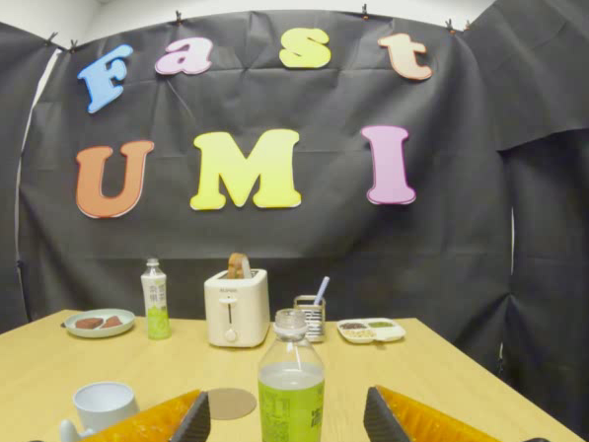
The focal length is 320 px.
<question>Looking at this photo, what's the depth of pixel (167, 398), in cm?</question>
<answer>I'd estimate 38.1 cm.</answer>
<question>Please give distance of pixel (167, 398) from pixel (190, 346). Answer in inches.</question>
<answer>That's roughly 10.1 in.</answer>
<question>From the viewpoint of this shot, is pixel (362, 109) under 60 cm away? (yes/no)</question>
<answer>no</answer>
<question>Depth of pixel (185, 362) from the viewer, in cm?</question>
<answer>It's about 53.8 cm away.</answer>
